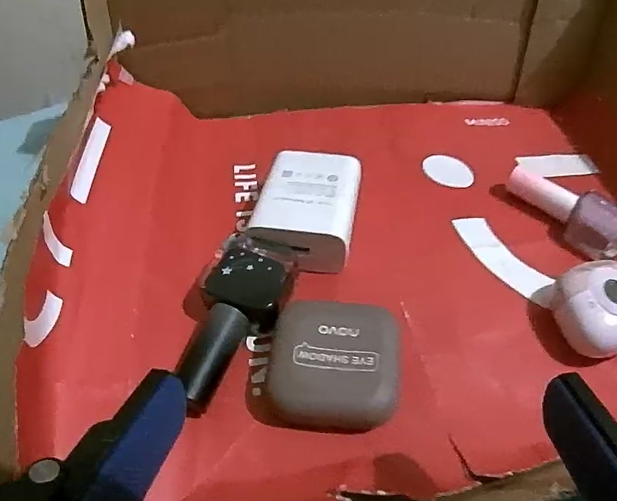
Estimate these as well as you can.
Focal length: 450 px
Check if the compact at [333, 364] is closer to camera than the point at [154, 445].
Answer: No
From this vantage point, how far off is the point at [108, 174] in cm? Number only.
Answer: 20.7
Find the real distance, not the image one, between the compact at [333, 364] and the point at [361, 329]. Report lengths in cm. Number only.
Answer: 1.8
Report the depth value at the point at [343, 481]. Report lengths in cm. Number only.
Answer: 14.0
